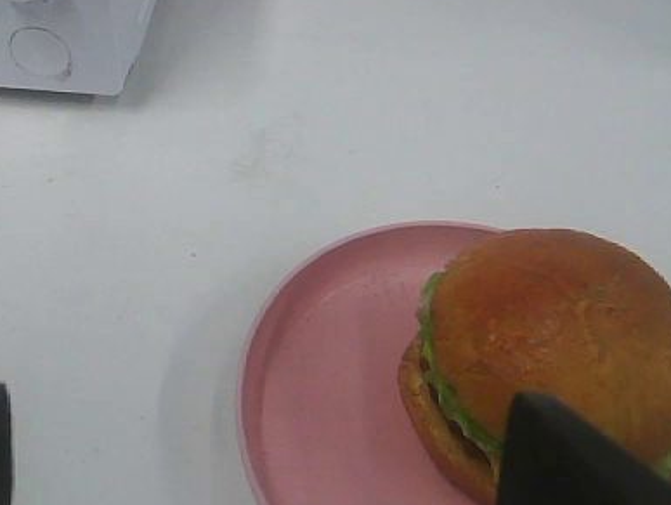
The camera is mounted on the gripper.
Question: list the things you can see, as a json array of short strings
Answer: ["burger", "pink plate", "white table", "light grey object with a round mark", "black gripper fingers"]

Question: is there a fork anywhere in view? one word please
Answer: no

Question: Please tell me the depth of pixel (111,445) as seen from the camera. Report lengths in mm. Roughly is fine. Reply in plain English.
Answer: Its depth is about 378 mm.

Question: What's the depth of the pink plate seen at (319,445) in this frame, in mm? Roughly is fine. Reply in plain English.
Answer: The depth is 377 mm.

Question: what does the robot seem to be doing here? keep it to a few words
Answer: picking up or placing a burger

